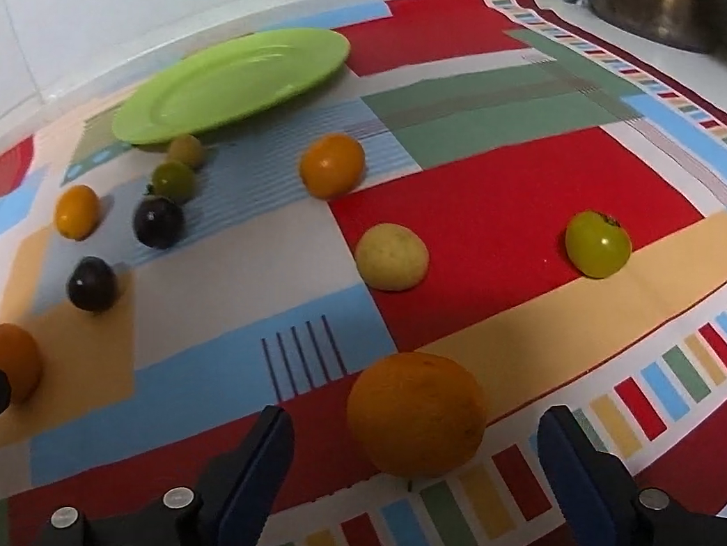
**Question:** Suppose the pale yellow fruit at (392, 257) gets towed away from the green tomato-like fruit at (597, 245). Which side of the pale yellow fruit at (392, 257) is at the back, left or right?
**Answer:** right

**Question:** If the pale yellow fruit at (392, 257) is towed to the left on screen, is it being pulled toward the green tomato-like fruit at (597, 245)?
**Answer:** no

